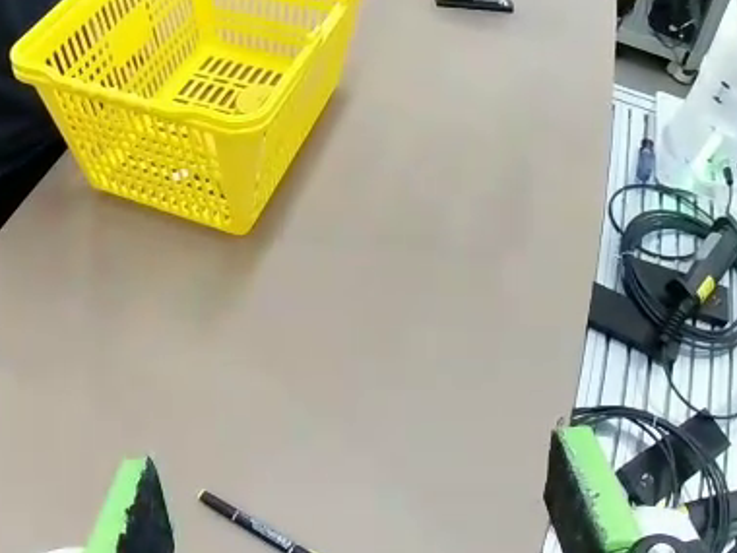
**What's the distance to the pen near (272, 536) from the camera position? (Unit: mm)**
About 515 mm from the camera.

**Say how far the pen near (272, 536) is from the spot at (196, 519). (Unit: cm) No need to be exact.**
Approximately 6 cm.

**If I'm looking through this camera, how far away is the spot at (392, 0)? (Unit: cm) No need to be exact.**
Roughly 98 cm from the viewpoint.

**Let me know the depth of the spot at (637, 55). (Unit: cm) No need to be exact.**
Roughly 243 cm from the viewpoint.

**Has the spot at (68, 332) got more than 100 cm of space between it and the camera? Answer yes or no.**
no

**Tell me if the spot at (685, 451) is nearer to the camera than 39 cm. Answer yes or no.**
no

